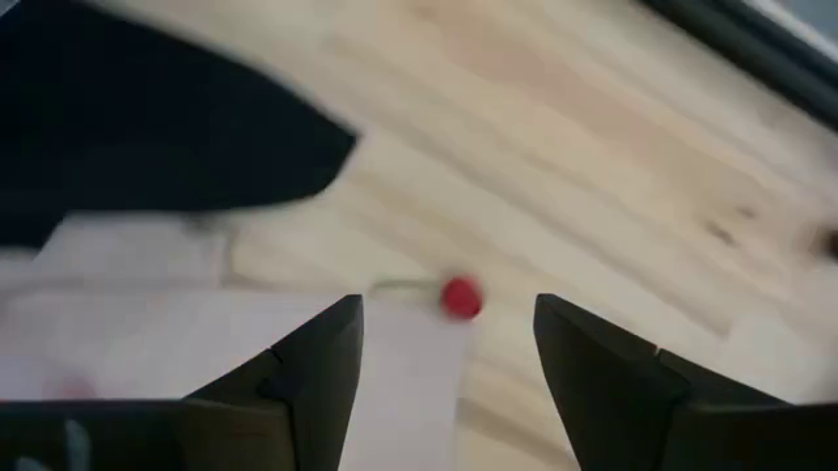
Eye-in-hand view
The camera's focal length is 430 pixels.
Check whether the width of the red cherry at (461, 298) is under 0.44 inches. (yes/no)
no
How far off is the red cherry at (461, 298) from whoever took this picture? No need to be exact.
10 inches, roughly.
